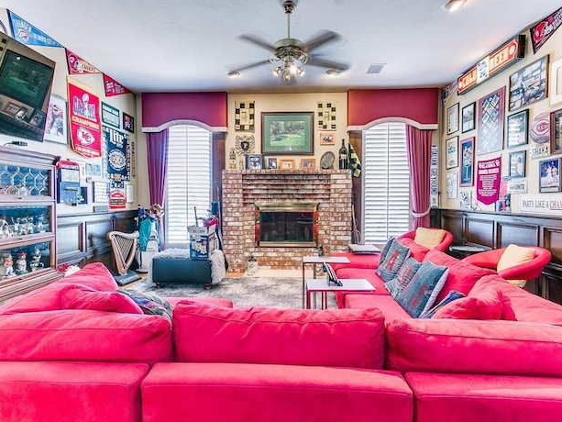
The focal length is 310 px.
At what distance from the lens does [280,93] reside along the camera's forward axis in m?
5.24

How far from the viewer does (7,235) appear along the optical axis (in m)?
2.66

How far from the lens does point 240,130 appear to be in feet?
17.3

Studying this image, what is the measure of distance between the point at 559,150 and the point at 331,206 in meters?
2.91

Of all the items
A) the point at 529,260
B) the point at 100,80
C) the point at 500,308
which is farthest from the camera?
the point at 100,80

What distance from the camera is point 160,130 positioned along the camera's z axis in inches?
208

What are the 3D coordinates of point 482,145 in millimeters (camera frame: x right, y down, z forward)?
(2727, -888, 4211)

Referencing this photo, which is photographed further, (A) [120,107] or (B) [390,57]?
(A) [120,107]

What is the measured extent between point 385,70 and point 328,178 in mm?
1782

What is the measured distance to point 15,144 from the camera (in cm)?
283

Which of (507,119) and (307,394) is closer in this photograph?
(307,394)

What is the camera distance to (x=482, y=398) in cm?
100

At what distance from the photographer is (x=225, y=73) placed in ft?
14.6

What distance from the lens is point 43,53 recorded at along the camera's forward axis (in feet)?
11.1

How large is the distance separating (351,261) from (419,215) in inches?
82.4

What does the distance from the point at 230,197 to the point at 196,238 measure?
46.8 inches

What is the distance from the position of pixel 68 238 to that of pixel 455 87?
5860mm

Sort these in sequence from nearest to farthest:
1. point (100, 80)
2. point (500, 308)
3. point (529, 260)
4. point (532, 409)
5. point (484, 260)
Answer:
point (532, 409) → point (500, 308) → point (529, 260) → point (484, 260) → point (100, 80)

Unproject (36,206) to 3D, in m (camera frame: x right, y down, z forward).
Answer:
(-2.34, -0.04, 2.92)

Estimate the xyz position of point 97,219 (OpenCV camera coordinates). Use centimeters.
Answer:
(-258, 12, 431)

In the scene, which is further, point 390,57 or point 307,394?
point 390,57

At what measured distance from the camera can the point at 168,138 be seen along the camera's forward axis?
5.35 m

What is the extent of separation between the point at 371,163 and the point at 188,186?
10.6 ft
